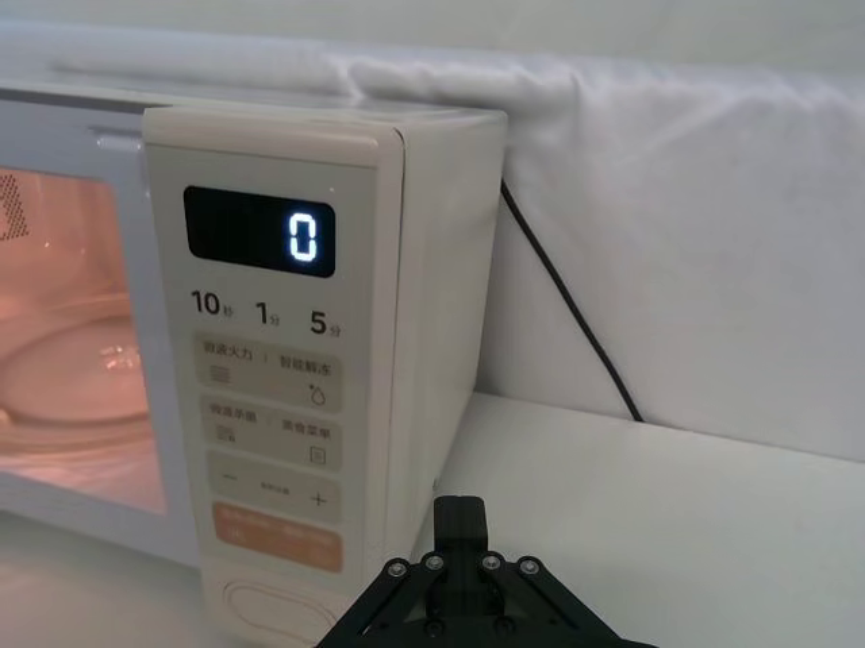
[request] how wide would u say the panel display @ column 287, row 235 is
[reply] 2.4 centimeters.
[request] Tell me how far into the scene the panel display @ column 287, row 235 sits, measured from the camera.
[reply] 16.8 centimeters.
